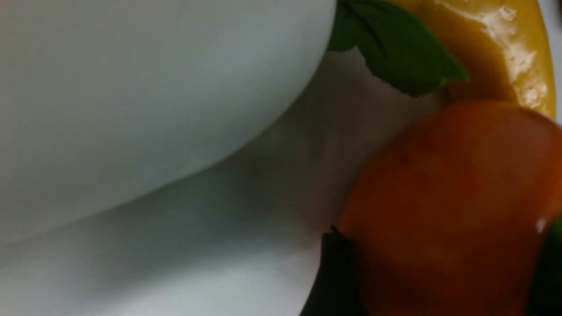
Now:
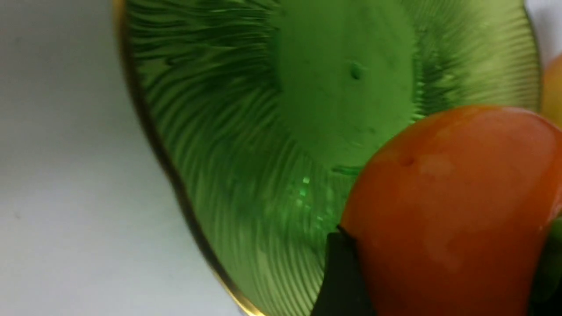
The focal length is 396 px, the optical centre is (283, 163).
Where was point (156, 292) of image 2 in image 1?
out of view
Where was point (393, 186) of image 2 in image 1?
moved
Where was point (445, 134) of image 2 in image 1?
moved
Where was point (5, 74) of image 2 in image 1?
out of view
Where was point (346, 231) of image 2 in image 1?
on the gripper
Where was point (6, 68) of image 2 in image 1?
out of view
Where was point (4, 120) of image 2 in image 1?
out of view
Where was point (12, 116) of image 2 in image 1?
out of view
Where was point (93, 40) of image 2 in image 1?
out of view
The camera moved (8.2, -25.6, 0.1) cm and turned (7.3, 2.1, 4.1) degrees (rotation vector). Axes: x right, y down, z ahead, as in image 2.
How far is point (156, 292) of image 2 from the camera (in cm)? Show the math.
Same point in image 1: out of view, so can't triangulate
Depth ≈ 13.5 cm
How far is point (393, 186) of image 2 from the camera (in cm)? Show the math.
Same point in image 1: it moved, so can't triangulate
Depth ≈ 9.8 cm
